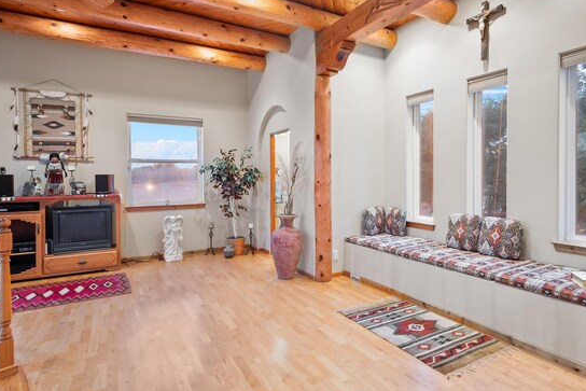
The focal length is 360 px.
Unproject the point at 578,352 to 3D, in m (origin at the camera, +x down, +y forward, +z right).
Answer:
(0.98, 2.21, 1.78)

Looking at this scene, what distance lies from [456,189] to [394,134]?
45.0 inches

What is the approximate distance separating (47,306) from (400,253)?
3.52 metres

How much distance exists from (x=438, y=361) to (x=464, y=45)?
3117 mm

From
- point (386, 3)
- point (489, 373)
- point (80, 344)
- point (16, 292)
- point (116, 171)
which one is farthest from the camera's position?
point (116, 171)

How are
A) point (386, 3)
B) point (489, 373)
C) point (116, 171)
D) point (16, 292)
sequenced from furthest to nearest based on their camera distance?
point (116, 171) > point (16, 292) > point (386, 3) > point (489, 373)

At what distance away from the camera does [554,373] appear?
88.0 inches

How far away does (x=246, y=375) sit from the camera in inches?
88.5

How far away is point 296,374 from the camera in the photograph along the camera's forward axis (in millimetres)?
2258

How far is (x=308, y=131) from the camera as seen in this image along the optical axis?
444cm

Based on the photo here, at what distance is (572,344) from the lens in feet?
7.38

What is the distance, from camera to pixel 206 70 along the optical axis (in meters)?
5.86

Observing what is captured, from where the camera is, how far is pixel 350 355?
2.48 m

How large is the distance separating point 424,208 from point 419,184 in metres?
0.30

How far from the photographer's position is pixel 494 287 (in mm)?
2738

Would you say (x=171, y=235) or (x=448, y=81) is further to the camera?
(x=171, y=235)

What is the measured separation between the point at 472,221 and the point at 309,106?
225cm

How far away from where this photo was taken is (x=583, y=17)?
111 inches

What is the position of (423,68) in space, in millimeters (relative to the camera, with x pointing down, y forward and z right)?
(-1489, 4225, 1535)

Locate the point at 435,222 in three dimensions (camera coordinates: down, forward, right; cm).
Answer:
(31, 410, 163)

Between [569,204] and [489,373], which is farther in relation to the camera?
[569,204]

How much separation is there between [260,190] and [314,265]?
2042 millimetres

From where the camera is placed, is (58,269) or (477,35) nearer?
(477,35)
